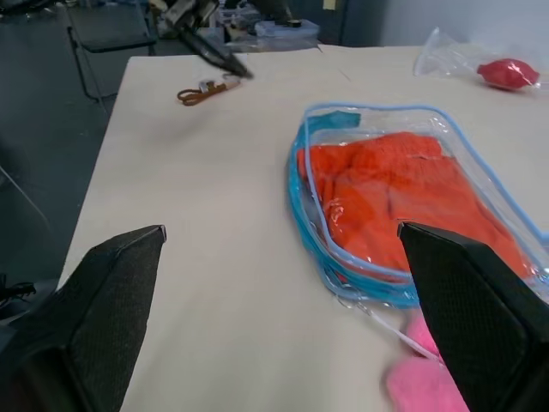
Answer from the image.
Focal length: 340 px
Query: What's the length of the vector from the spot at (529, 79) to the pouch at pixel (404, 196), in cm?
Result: 47.3cm.
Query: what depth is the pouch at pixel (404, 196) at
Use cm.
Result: 29.0cm.
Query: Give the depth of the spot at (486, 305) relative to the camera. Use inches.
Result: 2.5in.
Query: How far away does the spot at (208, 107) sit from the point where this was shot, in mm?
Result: 479mm.
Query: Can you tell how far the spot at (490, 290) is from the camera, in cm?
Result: 6.3cm.
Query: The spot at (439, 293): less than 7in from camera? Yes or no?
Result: Yes.
